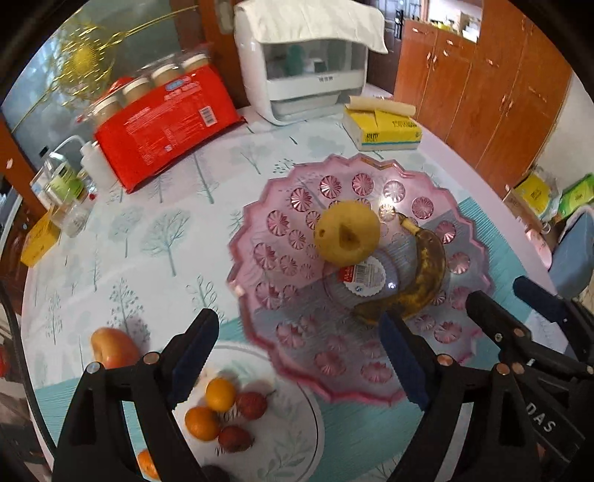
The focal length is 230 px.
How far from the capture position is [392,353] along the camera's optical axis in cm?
9.2

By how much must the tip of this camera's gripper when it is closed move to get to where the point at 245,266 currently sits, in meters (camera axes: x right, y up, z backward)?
(-0.045, 0.021, -0.076)

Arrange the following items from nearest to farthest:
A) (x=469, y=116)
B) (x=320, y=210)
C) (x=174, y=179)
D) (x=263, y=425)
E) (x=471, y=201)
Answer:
(x=263, y=425)
(x=320, y=210)
(x=471, y=201)
(x=174, y=179)
(x=469, y=116)

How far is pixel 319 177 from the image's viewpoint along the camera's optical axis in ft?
0.88

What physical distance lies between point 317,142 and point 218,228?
0.807ft

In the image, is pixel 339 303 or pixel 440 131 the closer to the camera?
pixel 339 303

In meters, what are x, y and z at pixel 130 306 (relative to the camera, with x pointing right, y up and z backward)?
(-0.230, -0.076, -0.251)

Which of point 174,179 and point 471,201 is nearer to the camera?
point 471,201

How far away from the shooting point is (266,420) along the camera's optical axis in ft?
0.61

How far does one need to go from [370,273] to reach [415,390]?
198 millimetres

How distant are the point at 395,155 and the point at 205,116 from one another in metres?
0.38

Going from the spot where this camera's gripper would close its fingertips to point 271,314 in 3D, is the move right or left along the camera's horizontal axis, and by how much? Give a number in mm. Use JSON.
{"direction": "left", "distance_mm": 21}

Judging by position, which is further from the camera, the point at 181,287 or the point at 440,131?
the point at 440,131

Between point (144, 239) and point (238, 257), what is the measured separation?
213mm

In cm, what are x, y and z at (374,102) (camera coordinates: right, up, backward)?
(14.1, 26.8, -32.8)

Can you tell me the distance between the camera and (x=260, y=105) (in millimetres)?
395

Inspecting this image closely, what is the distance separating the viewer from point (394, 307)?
0.20 m

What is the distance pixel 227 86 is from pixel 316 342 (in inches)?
22.31

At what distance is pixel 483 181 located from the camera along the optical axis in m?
0.34

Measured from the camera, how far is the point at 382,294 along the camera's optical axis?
244mm

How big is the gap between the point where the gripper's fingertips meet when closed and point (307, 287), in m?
0.12

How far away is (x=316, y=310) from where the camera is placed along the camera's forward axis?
0.756 ft

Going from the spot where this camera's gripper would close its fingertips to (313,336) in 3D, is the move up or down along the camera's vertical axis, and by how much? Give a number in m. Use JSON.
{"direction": "down", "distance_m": 0.042}

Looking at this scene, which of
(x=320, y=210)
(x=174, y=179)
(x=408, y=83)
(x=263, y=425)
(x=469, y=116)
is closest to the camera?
(x=263, y=425)

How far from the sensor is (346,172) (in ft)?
0.90

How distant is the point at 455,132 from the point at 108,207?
81.91 inches

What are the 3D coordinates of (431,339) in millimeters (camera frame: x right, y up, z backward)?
(133, -86, -182)
